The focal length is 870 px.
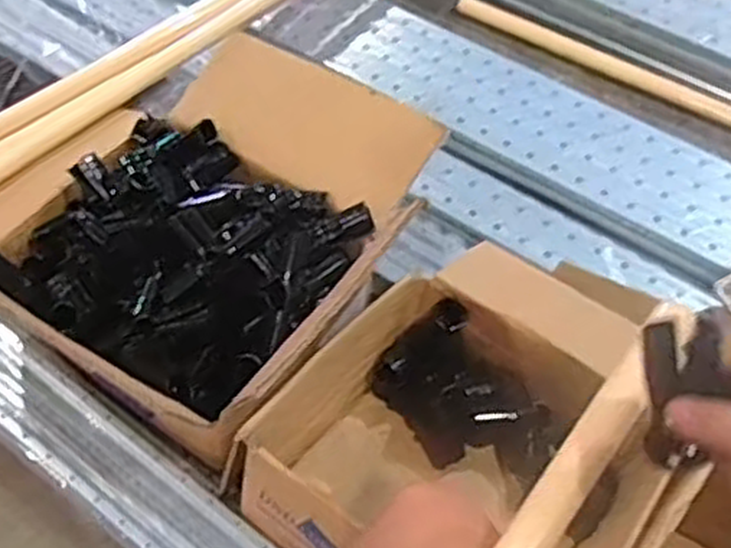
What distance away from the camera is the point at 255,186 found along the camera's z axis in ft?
3.116

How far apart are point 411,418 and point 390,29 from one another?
0.664m

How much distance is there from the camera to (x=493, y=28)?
1.509 meters

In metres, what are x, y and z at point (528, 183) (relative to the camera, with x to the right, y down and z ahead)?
(0.211, -0.118, 1.214)

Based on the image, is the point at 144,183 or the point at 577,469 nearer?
the point at 577,469

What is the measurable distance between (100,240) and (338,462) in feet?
1.162

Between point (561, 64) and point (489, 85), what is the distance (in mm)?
240

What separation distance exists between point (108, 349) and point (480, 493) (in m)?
0.418

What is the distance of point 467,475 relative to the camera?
940 millimetres

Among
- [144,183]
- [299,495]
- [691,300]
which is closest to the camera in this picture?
[299,495]

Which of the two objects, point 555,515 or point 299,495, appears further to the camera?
point 299,495

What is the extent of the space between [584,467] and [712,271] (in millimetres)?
680

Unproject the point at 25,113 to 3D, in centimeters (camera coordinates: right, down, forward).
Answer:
(-43.2, -20.5, 107.7)

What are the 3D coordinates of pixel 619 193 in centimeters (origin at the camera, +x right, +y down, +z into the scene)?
(32.0, -10.0, 119.3)

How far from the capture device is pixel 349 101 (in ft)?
3.226

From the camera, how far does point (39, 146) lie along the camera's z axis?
3.453 feet

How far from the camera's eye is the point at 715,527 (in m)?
0.907

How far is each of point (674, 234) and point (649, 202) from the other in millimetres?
55

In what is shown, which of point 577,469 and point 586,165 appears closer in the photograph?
point 577,469

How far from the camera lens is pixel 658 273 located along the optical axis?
3.661 feet

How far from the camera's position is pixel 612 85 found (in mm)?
1412

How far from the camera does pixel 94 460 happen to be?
858 millimetres

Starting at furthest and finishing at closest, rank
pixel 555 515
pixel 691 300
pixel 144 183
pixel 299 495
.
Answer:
pixel 691 300
pixel 144 183
pixel 299 495
pixel 555 515
